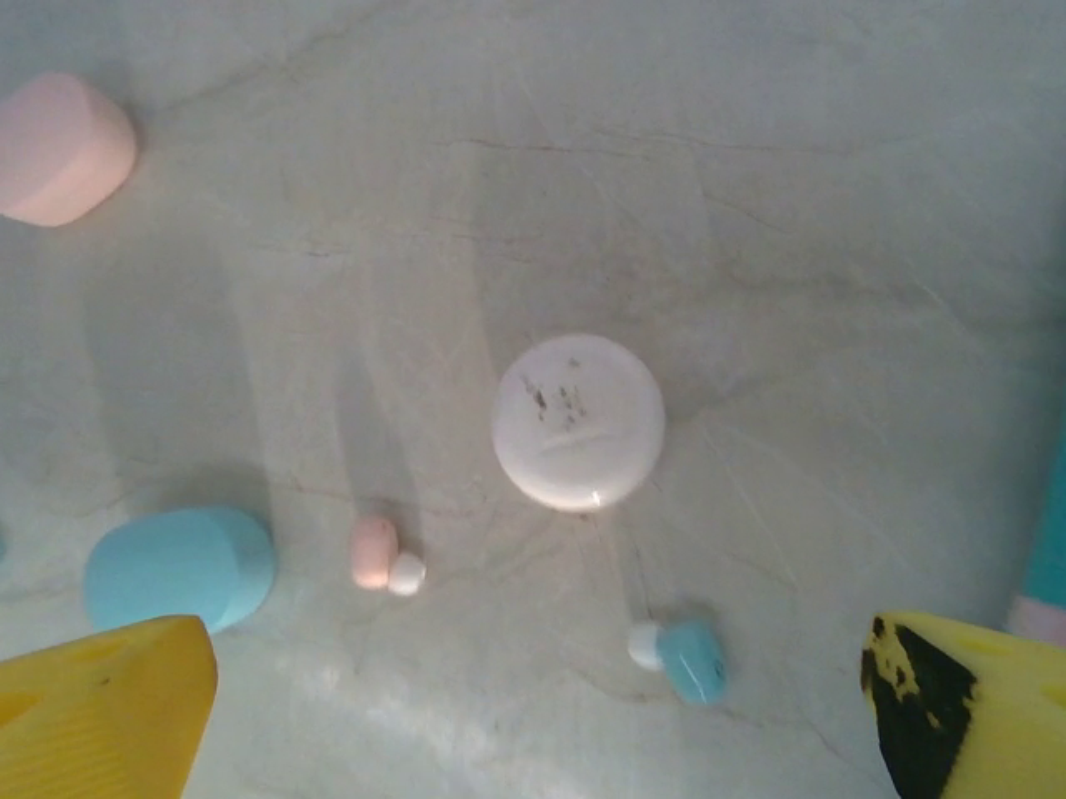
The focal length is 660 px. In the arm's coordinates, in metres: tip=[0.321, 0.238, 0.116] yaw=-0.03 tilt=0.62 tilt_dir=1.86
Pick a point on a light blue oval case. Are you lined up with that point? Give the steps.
Light blue oval case: pixel (194, 561)
Where the gripper would land if lowered vertically: (611, 564)
Error right in the picture ≈ -0.125 m
Error up in the picture ≈ 0.001 m
Picture right, in the arm's axes = (cos(yaw), sin(yaw)) = (cos(-0.03), sin(-0.03)) = (1.000, -0.030)
Picture up, in the arm's axes = (-sin(yaw), cos(yaw)) = (0.030, 1.000)
Move = error right × picture right + error up × picture up = -0.125 × (1.000, -0.030) + 0.001 × (0.030, 1.000) = (-0.125, 0.005) m
Goal = tip + move = (0.321, 0.238) + (-0.125, 0.005) = (0.196, 0.243) m
Length of the move = √((-0.125)² + 0.005²) = 0.125 m
Lined up (within 0.02 m)? 0.125 ≥ 0.02, so no
